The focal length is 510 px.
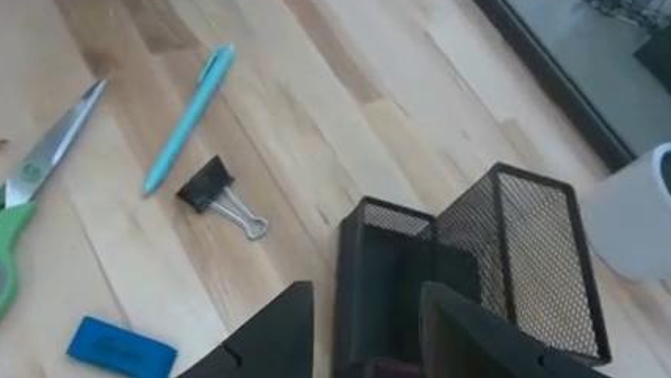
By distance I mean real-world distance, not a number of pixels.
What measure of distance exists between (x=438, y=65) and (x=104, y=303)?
13.72 inches

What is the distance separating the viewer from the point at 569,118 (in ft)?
1.670

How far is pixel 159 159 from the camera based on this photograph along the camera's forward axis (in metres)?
0.308

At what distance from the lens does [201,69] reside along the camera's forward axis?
0.363 m

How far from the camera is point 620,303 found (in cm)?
41.1

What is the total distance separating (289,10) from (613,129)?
1.072 feet

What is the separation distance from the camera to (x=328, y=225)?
0.338 meters

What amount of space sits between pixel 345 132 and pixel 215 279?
0.512 feet

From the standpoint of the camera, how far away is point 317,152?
366mm

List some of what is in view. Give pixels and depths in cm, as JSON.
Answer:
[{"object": "organizer", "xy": [515, 250], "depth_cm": 27.6}]

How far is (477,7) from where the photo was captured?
552 mm

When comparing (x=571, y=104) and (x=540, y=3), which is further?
(x=540, y=3)

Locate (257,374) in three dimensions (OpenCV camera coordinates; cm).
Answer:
(-1.0, 2.4, 6.5)

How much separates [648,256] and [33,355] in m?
0.425

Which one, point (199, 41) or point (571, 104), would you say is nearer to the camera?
point (199, 41)

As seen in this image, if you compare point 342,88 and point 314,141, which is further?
point 342,88

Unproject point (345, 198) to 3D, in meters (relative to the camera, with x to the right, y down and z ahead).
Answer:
(0.007, 0.007, 0.356)

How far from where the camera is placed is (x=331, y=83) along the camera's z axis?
1.337ft
